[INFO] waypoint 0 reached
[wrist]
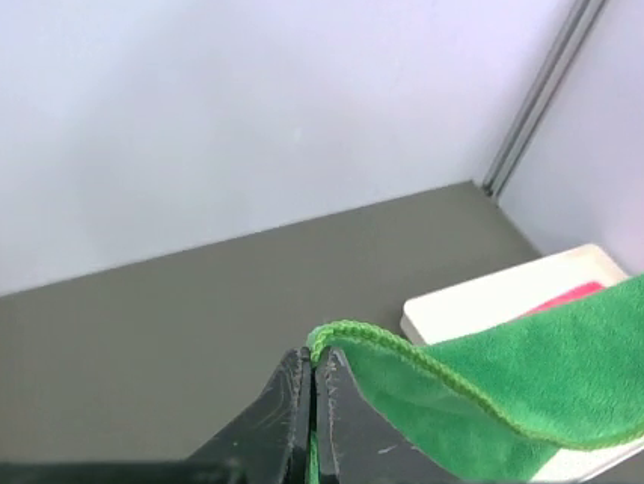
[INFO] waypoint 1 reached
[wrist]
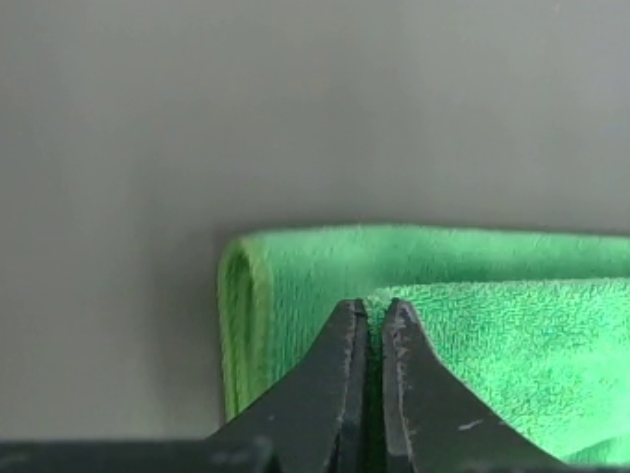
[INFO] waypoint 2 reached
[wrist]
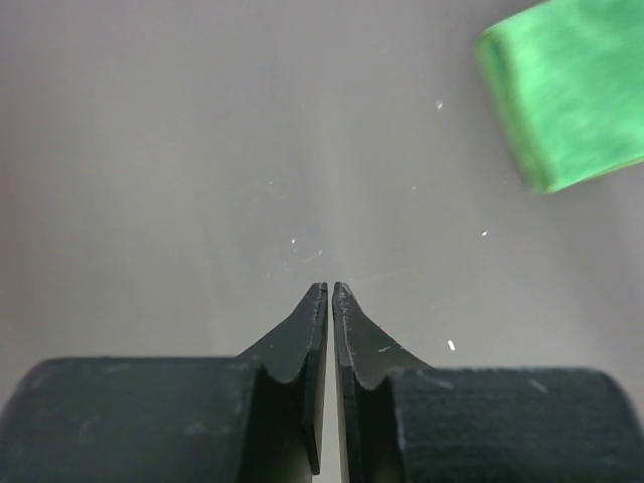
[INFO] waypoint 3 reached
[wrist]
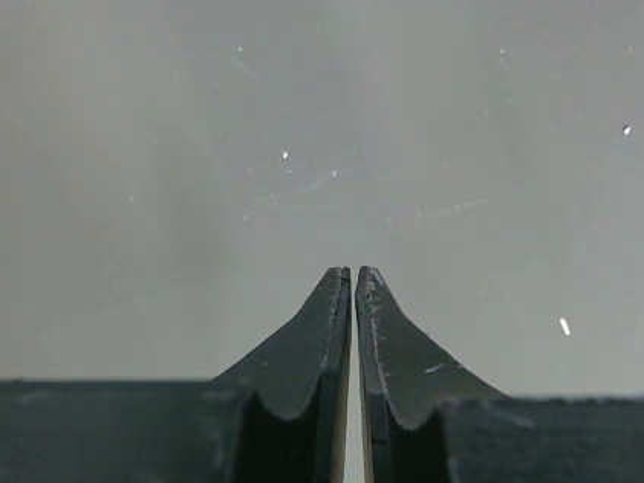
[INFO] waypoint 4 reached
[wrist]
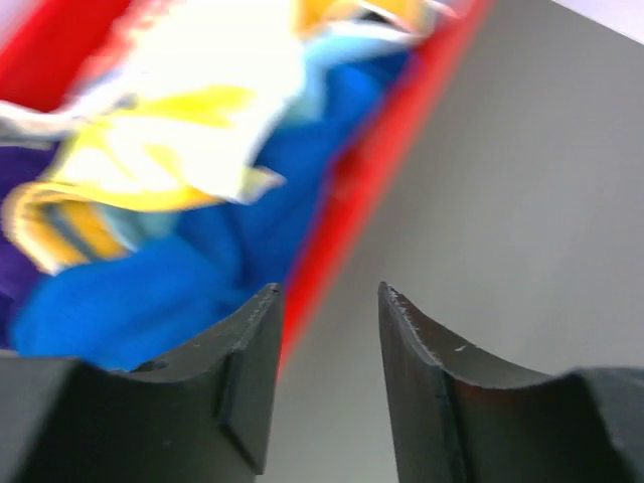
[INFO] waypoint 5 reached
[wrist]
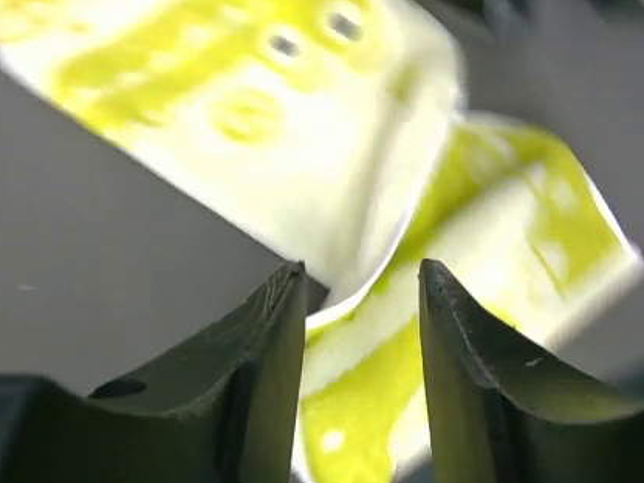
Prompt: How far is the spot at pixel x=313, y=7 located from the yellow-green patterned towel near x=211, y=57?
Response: 6.2cm

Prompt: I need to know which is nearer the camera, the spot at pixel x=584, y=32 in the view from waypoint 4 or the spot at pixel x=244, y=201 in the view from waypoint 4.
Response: The spot at pixel x=244, y=201 in the view from waypoint 4

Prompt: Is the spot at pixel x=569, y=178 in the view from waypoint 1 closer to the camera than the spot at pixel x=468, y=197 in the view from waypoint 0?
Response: Yep

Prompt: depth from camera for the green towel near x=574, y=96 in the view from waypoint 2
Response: 29.5cm

